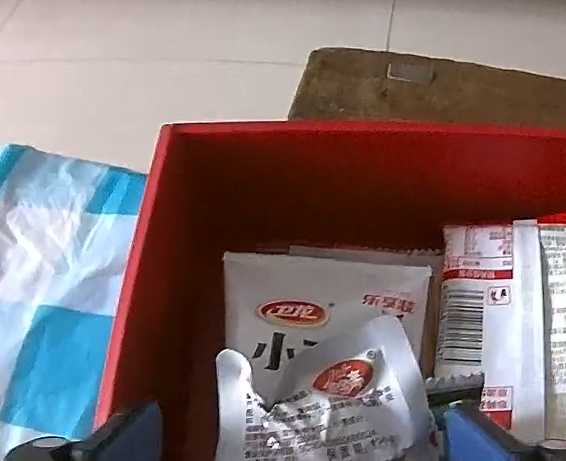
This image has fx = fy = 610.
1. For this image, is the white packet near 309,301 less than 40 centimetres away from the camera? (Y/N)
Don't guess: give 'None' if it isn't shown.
Y.
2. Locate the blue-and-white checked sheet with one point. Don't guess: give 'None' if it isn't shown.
6,309
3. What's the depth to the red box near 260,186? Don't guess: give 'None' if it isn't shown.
Roughly 23.6 centimetres.
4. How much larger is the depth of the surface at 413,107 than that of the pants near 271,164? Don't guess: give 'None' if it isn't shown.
None
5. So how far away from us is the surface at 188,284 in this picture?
Roughly 21.9 centimetres.
